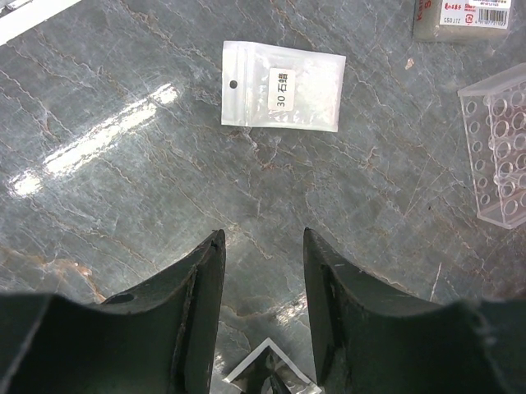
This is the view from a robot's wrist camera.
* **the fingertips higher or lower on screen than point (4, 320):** higher
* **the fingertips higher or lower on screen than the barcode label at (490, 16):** lower
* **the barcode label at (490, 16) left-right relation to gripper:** right
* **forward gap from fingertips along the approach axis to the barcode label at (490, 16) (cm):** 18
